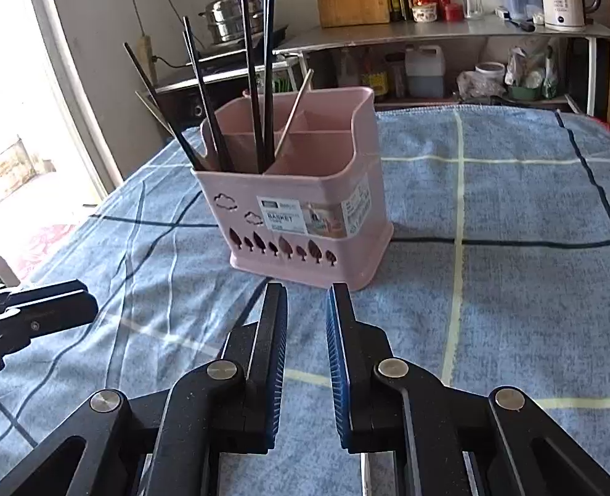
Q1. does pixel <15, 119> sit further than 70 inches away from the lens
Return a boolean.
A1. True

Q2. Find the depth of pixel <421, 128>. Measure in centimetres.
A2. It's about 50 centimetres away.

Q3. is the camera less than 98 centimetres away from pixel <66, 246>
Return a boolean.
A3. True

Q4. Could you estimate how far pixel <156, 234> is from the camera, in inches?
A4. Maybe 17 inches.

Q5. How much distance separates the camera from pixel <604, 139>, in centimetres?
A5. I'd estimate 38 centimetres.

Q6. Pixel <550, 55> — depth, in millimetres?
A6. Close to 1087 millimetres.

